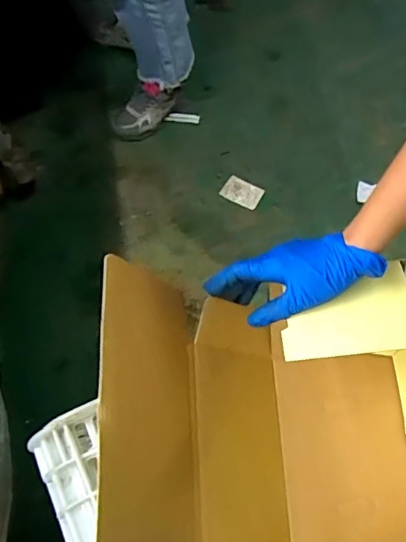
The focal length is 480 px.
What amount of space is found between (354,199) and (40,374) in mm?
914

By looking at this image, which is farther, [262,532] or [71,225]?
[71,225]

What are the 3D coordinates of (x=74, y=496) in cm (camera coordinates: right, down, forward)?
(-12.8, 22.7, 47.8)

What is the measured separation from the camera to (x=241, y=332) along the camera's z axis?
0.492 meters

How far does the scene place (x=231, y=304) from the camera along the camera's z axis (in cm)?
48.5

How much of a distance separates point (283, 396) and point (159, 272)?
0.800 meters

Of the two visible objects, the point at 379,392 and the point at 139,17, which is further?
the point at 139,17

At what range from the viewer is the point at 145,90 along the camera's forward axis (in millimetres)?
1455

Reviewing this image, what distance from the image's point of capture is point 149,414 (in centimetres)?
38.7

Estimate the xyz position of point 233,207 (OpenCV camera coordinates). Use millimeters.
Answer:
(90, -169, 1353)

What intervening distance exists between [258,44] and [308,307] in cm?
141.0

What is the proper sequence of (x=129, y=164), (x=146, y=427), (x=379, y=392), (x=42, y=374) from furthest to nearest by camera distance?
1. (x=129, y=164)
2. (x=42, y=374)
3. (x=379, y=392)
4. (x=146, y=427)

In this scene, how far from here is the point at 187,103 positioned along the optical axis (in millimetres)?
1508

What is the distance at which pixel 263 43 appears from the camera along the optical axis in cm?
161.1

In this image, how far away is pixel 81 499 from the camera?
1.548 feet

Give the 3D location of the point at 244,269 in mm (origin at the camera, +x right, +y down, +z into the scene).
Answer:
(39, 0, 438)

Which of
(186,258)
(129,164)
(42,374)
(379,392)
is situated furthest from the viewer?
(129,164)

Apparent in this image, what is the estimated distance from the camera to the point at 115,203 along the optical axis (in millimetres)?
1404

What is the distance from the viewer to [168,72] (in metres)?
1.417

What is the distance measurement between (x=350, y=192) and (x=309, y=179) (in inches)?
4.91

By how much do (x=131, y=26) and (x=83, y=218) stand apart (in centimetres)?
47.8

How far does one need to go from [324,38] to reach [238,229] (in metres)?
0.757
